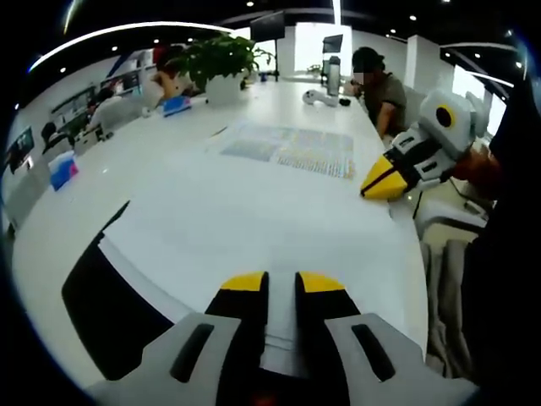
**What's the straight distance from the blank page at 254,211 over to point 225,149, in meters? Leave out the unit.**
0.145

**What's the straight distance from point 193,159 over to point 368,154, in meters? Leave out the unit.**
0.274

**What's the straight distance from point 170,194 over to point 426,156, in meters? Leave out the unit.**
0.310

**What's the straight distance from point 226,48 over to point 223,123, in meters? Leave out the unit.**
0.325

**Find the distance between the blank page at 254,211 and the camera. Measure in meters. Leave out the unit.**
0.168

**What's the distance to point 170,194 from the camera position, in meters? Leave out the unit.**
0.188

